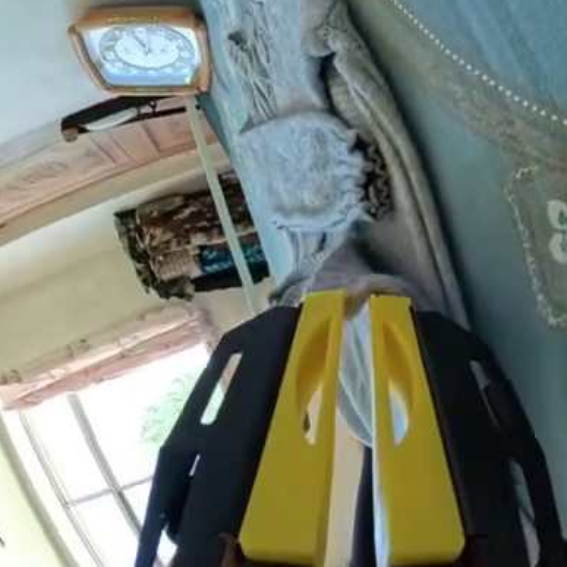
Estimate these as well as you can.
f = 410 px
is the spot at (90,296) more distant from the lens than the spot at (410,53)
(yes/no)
Yes

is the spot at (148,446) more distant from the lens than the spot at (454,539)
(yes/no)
Yes

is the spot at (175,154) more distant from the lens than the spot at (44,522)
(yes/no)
No

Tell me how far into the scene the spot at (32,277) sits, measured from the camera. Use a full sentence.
From where the picture was taken, the spot at (32,277) is about 3.20 m away.

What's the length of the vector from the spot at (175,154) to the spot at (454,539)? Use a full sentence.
As the crow flies, the spot at (175,154) to the spot at (454,539) is 2.46 m.

